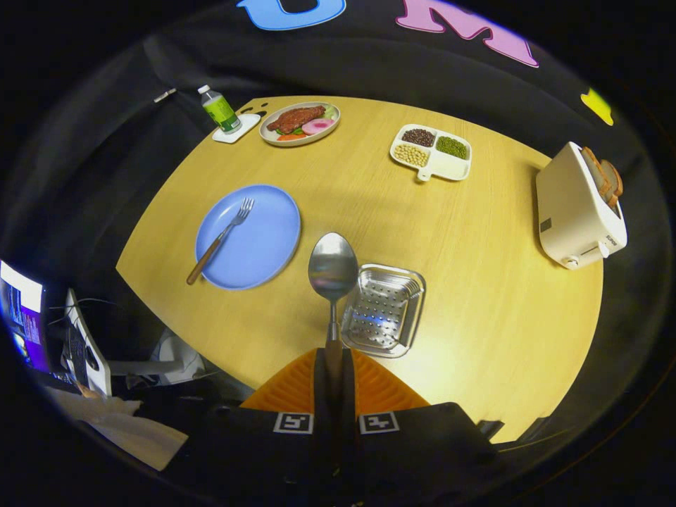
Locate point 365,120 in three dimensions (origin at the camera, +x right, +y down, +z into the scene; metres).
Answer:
(0.069, -0.380, 0.479)

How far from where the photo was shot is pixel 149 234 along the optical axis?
0.434 metres

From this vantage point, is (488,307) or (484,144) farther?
(484,144)

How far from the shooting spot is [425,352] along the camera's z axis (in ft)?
0.880

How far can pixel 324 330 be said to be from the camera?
30.5cm

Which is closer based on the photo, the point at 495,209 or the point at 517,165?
the point at 495,209

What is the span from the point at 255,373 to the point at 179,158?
1021mm

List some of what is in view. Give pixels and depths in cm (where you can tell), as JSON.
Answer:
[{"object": "metal cutlery holder", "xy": [384, 310], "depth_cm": 28.0}, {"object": "blue plate", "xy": [264, 243], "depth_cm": 36.5}, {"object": "white toaster", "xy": [577, 208]}, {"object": "fork", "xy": [222, 238], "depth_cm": 37.1}, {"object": "spoon", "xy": [333, 271]}, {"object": "laptop", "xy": [24, 317]}]

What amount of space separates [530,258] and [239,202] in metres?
0.540

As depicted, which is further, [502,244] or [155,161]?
[155,161]

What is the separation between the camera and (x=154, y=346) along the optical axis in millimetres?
1017

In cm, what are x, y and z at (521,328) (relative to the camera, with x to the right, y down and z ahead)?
(28.2, 12.7, 25.1)

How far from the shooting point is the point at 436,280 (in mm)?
305

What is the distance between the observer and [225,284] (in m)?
0.340

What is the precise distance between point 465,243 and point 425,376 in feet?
0.765

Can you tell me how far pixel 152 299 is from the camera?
0.371 m

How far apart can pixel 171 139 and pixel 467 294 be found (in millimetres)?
1152

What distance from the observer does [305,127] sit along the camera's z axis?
0.465m
